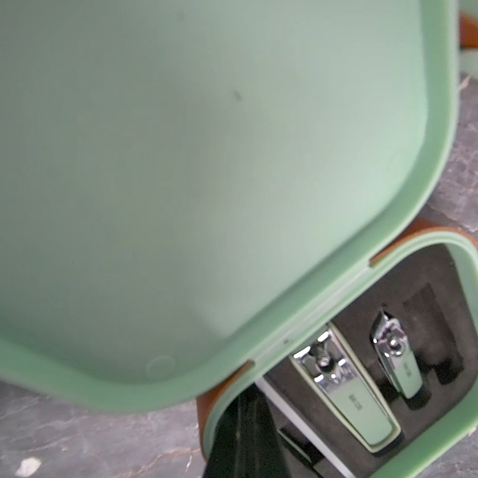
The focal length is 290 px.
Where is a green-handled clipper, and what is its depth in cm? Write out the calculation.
Pixel: (333, 372)
Edges: (328, 407), (367, 376)
Size in pixels = √((367 - 328)² + (407 - 376)²) = 50 px
True size ≈ 1.8 cm
Distance = focal length × true size / size in pixels = 290 × 1.8 / 50 = 10.4 cm
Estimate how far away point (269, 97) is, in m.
0.06
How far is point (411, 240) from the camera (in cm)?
8.4
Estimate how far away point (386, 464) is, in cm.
13.2
